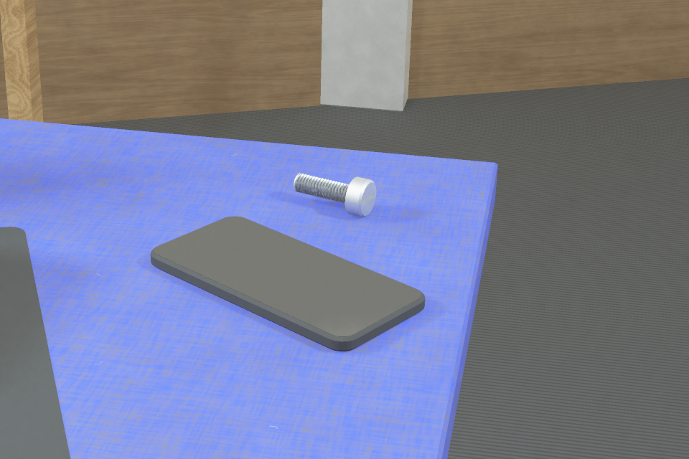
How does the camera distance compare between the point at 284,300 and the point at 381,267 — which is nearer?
the point at 284,300

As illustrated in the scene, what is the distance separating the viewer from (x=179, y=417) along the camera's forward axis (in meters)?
0.634

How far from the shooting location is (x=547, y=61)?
363.9cm

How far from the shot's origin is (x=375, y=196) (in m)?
0.837

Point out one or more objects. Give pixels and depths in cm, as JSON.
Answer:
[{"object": "bolt", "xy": [350, 195], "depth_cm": 82.2}]

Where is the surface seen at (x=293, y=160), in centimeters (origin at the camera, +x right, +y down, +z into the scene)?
(-3.3, -4.5, 91.1)

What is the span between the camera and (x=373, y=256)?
78.7 centimetres

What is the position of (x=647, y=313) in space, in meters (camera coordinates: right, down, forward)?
(0.557, 0.154, 2.572)

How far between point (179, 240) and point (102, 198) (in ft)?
0.300

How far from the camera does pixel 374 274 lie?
2.458ft

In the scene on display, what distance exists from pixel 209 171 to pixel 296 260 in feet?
0.501

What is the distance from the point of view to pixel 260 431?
2.053ft

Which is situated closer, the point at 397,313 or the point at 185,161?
the point at 397,313

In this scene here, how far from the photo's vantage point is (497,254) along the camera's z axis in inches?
109.21

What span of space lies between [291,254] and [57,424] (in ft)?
0.617

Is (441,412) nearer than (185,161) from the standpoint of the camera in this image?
Yes

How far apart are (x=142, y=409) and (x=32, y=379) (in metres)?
0.059

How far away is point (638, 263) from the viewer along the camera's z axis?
9.041 feet
